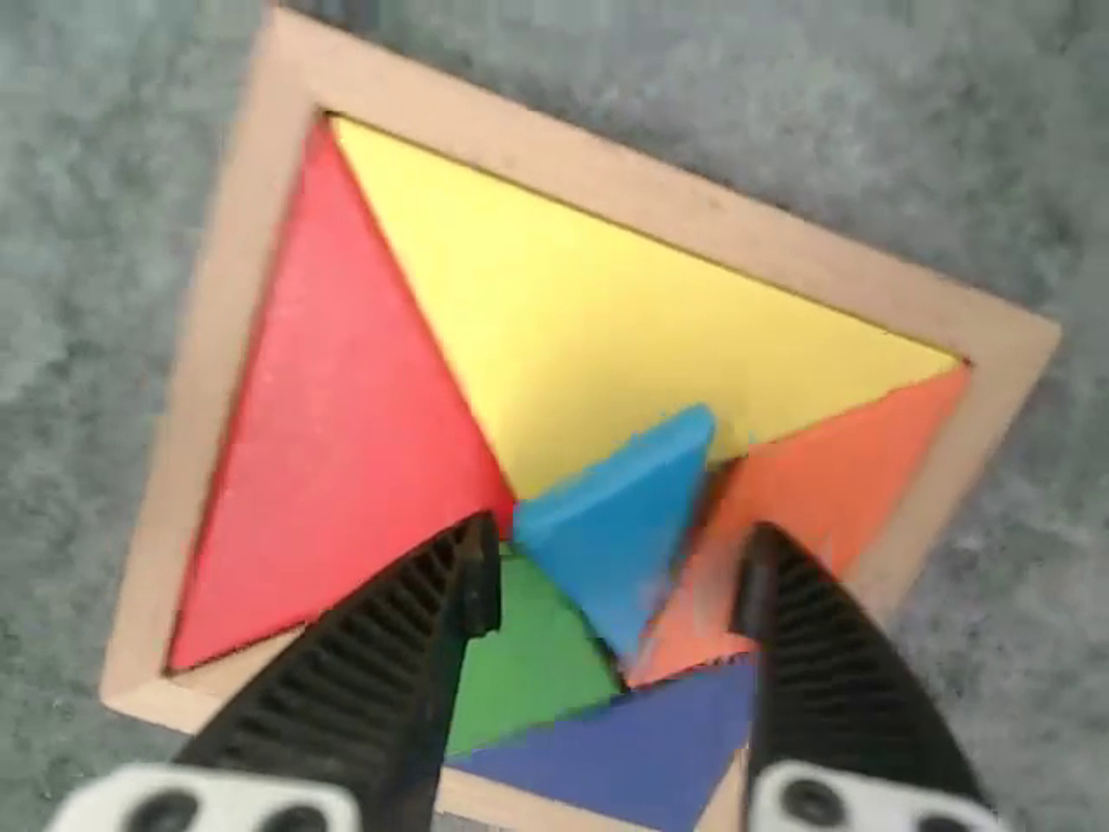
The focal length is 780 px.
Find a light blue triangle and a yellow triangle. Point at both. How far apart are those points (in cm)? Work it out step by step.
Light blue triangle: pixel (616, 522), depth ~ 12.4 cm
Yellow triangle: pixel (590, 312), depth ~ 11.6 cm
Gap in the image plane ~ 3.3 cm
Depth gap = 12.4 - 11.6 = 0.8 cm
Straight-line distance = sqrt(gap in the image plane**2 + depth gap**2) = sqrt(3.3**2 + 0.8**2) = 3.4 cm
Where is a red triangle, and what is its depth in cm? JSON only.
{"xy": [331, 435], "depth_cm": 12.4}
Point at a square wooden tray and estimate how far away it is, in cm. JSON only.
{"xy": [210, 331], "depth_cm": 11.8}
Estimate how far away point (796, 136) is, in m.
0.11
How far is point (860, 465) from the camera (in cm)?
12.3
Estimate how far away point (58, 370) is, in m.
0.13
